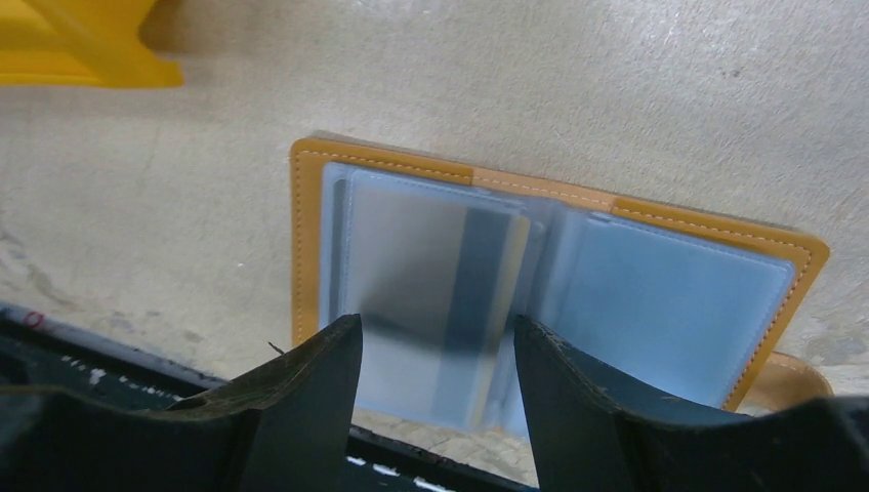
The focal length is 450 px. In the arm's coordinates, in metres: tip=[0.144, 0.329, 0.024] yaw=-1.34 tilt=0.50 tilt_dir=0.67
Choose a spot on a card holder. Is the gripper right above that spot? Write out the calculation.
Card holder: pixel (451, 256)
Where the gripper would land: (440, 323)
Offset right in the image: about 0.004 m
Offset up in the image: about 0.026 m
Image right, in the arm's axes = (cos(yaw), sin(yaw)) = (cos(-1.34), sin(-1.34)) = (0.229, -0.973)
Image up, in the arm's axes = (-sin(yaw), cos(yaw)) = (0.973, 0.229)
Move = offset right * image right + offset up * image up = 0.004 * (0.229, -0.973) + 0.026 * (0.973, 0.229) = (0.026, 0.002) m
Goal = tip + move = (0.144, 0.329) + (0.026, 0.002) = (0.170, 0.331) m
Length of the move = sqrt(0.026^2 + 0.002^2) = 0.026 m
Lined up (within 0.02 m)? 0.026 >= 0.02, so no
